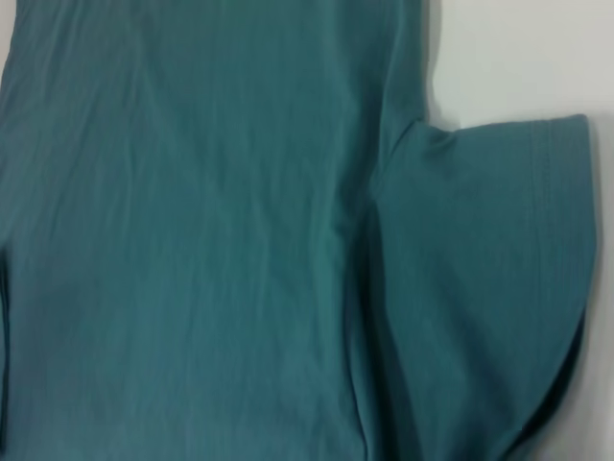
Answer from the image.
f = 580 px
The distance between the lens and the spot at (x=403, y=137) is 27.0 centimetres.
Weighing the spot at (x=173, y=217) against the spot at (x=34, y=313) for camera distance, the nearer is the spot at (x=173, y=217).
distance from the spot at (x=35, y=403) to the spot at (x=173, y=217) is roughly 17.4 centimetres
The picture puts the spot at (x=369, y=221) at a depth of 26.9 centimetres.
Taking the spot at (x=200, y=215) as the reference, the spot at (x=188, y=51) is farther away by 6.4 centimetres.
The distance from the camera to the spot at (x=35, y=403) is 41.4 centimetres.
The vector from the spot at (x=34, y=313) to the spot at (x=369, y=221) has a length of 31.1 centimetres.
